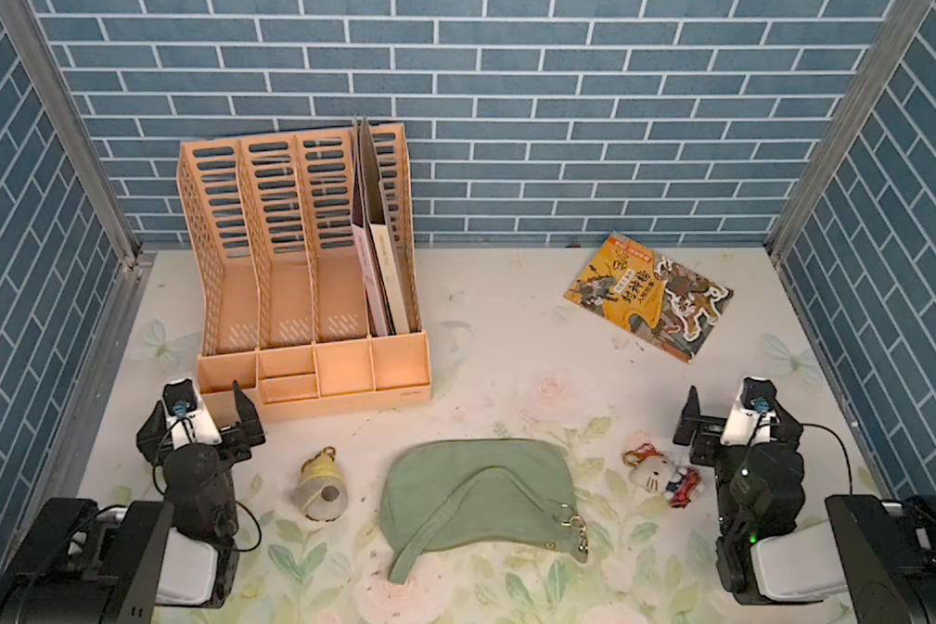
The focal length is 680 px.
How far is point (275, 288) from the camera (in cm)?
117.0
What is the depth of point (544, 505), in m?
0.900
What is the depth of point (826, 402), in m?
1.047
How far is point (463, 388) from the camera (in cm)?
105.3
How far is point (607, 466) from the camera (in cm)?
96.1
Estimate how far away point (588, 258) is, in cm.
122.6
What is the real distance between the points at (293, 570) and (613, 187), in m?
0.788
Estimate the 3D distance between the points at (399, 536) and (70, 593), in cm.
46.0
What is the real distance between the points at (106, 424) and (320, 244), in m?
0.437
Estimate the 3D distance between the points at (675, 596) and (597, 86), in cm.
71.3
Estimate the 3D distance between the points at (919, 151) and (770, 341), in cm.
34.4
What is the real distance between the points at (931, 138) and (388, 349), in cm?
78.5
